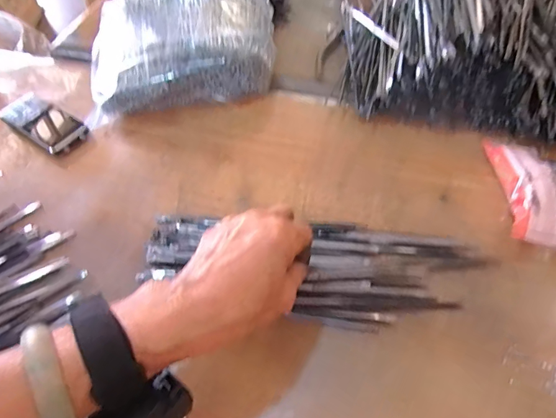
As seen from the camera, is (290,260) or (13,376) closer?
(13,376)

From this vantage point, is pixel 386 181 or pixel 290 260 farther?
pixel 386 181

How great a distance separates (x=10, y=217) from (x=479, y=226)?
46.8 centimetres

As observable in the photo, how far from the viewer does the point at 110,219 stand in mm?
425

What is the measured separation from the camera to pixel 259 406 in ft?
1.039

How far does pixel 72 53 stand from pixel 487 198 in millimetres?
581

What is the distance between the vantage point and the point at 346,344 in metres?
0.331

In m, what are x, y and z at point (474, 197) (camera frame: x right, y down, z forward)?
(0.189, -0.012, 0.406)

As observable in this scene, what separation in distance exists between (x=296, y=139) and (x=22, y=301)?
1.030ft

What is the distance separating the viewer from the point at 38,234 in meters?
0.412

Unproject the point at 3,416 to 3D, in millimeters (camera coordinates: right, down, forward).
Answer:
(-127, 96, 193)

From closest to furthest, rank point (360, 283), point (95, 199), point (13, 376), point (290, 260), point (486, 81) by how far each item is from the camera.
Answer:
point (13, 376), point (290, 260), point (360, 283), point (486, 81), point (95, 199)

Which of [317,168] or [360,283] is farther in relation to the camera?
[317,168]

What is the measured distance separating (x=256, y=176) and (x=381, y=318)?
0.190m

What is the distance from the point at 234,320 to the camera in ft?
0.833

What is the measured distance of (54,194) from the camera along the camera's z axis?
1.470 feet

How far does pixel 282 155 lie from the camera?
453mm

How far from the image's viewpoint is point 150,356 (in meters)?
0.231

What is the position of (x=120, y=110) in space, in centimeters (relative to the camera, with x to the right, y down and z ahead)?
(-19.4, -12.1, 49.9)

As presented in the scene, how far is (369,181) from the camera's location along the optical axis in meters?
0.422

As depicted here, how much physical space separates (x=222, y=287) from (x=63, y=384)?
0.315 feet

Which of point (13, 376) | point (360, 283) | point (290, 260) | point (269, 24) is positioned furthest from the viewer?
point (269, 24)

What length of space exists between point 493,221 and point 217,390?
11.07 inches
